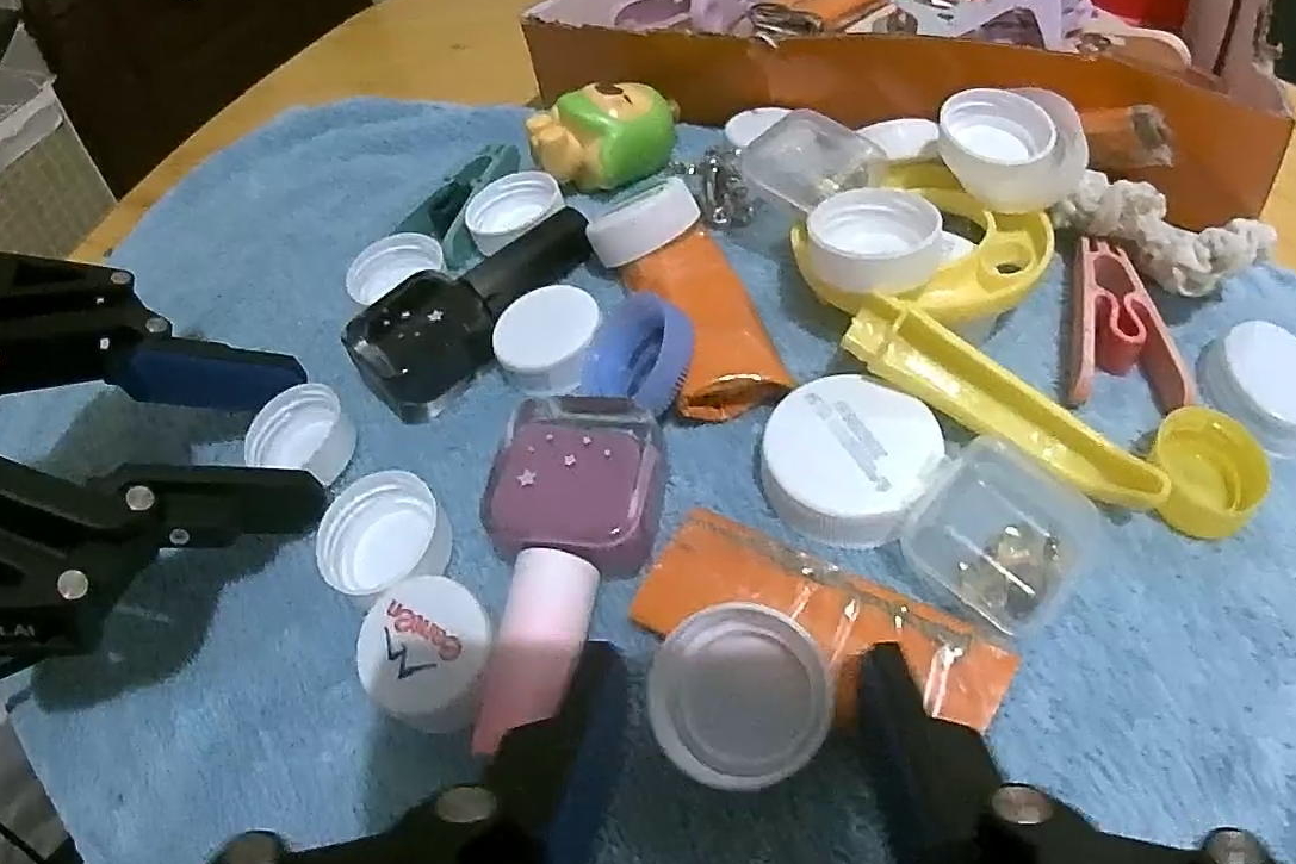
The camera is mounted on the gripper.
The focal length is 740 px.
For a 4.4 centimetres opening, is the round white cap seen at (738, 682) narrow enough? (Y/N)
Y
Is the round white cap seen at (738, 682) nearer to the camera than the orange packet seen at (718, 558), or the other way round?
round white cap
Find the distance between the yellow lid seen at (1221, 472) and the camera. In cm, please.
14.5
